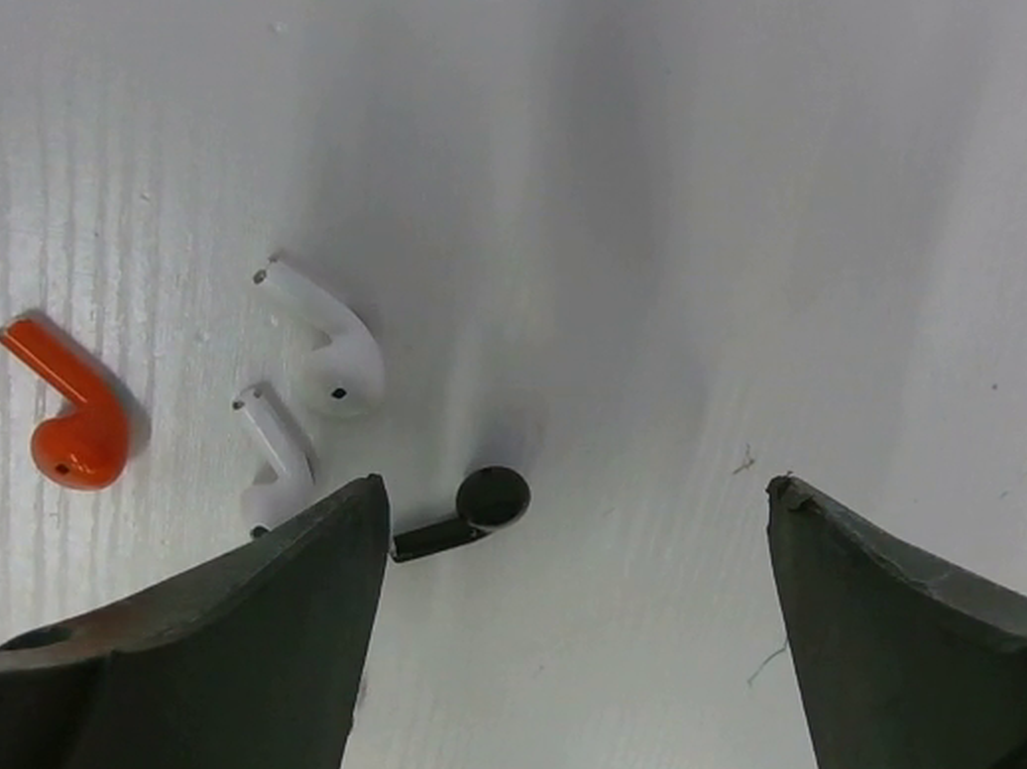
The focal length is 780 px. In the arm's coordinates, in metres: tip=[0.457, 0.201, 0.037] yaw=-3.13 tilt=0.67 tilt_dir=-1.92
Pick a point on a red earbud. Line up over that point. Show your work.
Red earbud: pixel (82, 442)
Going straight down, the gripper lands at: (549, 453)
Error right in the image ≈ -0.087 m
Error up in the image ≈ 0.013 m
Image right, in the arm's axes = (cos(yaw), sin(yaw)) = (cos(-3.13), sin(-3.13)) = (-1.000, -0.012)
Image up, in the arm's axes = (-sin(yaw), cos(yaw)) = (0.012, -1.000)
Move = error right · image right + error up · image up = -0.087 · (-1.000, -0.012) + 0.013 · (0.012, -1.000) = (0.087, -0.012) m
Target = tip + move = (0.457, 0.201) + (0.087, -0.012) = (0.544, 0.189) m
Distance to move = √(0.087² + (-0.012)²) = 0.088 m
Lined up before moving (within 0.02 m)? 0.088 ≥ 0.02, so no
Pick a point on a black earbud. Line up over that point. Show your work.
Black earbud: pixel (492, 500)
Going straight down, the gripper lands at: (549, 453)
Error right in the image ≈ -0.014 m
Error up in the image ≈ -0.007 m
Image right, in the arm's axes = (cos(yaw), sin(yaw)) = (cos(-3.13), sin(-3.13)) = (-1.000, -0.012)
Image up, in the arm's axes = (-sin(yaw), cos(yaw)) = (0.012, -1.000)
Move = error right · image right + error up · image up = -0.014 · (-1.000, -0.012) + (-0.007) · (0.012, -1.000) = (0.014, 0.007) m
Target = tip + move = (0.457, 0.201) + (0.014, 0.007) = (0.471, 0.208) m
Distance to move = √(0.014² + 0.007²) = 0.016 m
Lined up before moving (within 0.02 m)? 0.016 < 0.02, so yes
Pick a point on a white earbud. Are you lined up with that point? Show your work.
White earbud: pixel (338, 381)
Going straight down, the gripper lands at: (549, 453)
Error right in the image ≈ -0.043 m
Error up in the image ≈ 0.019 m
Image right, in the arm's axes = (cos(yaw), sin(yaw)) = (cos(-3.13), sin(-3.13)) = (-1.000, -0.012)
Image up, in the arm's axes = (-sin(yaw), cos(yaw)) = (0.012, -1.000)
Move = error right · image right + error up · image up = -0.043 · (-1.000, -0.012) + 0.019 · (0.012, -1.000) = (0.043, -0.018) m
Target = tip + move = (0.457, 0.201) + (0.043, -0.018) = (0.500, 0.183) m
Distance to move = √(0.043² + (-0.018)²) = 0.047 m
Lined up (within 0.02 m)? 0.047 ≥ 0.02, so no
